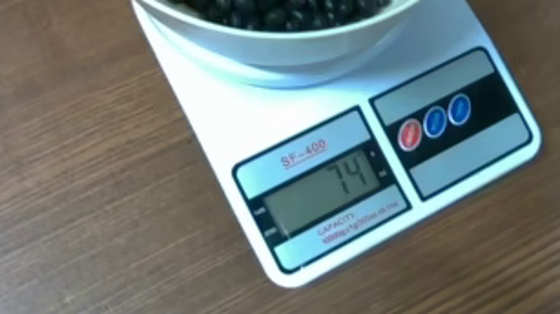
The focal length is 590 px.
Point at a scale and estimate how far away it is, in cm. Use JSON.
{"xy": [351, 143], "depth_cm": 28.0}
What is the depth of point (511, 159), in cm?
29.3
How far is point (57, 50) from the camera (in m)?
0.30
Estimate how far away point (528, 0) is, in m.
0.34
